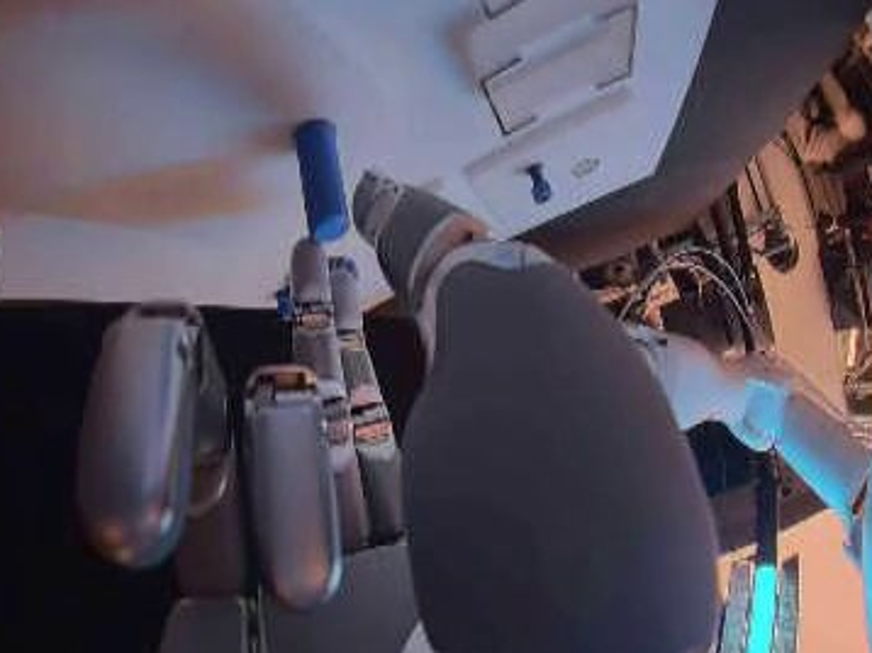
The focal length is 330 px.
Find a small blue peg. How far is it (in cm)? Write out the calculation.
Location: (317, 176)
Edges: (312, 119), (331, 242)
Apparent span = √((331 − 312)² + (242 − 119)²) = 124 px
True span ≈ 4.6 cm
Depth = focal length × true span / apparent span = 330 × 4.6 / 124 = 12.2 cm
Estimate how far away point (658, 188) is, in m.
0.327
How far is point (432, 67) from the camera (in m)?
0.120
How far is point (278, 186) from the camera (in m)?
0.156
